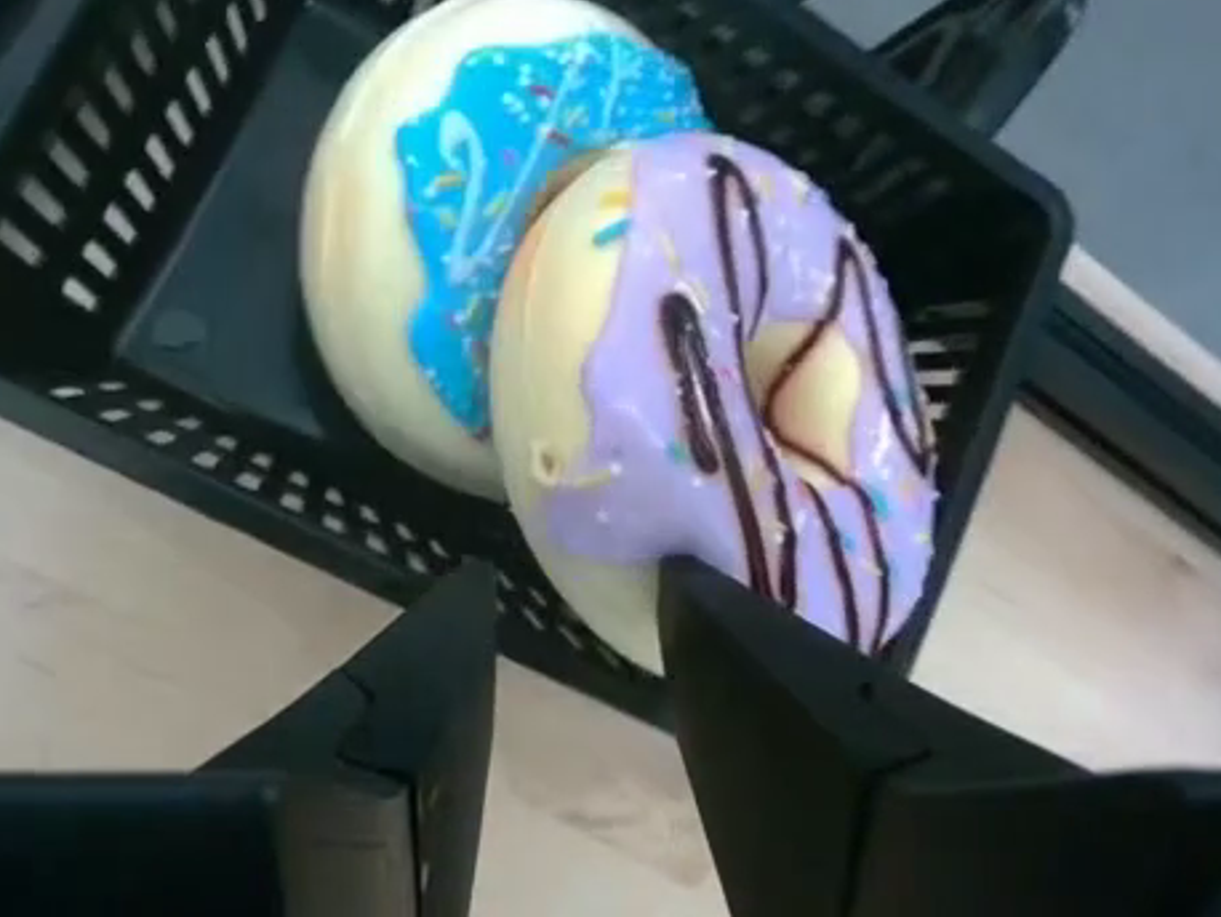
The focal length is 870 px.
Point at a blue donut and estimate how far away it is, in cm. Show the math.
Position in the image: (542, 102)
Edges: (409, 328), (617, 38)
Size in pixels = √((617 - 409)² + (328 - 38)²) = 357 px
Actual size ≈ 5.3 cm
Depth = focal length × actual size / size in pixels = 870 × 5.3 / 357 = 12.9 cm
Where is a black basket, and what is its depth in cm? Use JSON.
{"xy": [81, 238], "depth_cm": 14.3}
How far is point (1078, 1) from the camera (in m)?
0.17
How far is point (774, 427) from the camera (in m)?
0.11
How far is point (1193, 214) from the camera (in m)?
1.23
